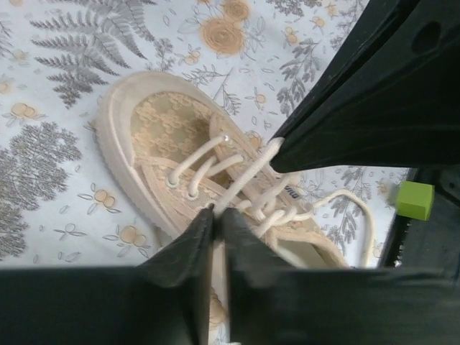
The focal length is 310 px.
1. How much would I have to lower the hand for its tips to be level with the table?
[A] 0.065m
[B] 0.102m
[B] 0.102m
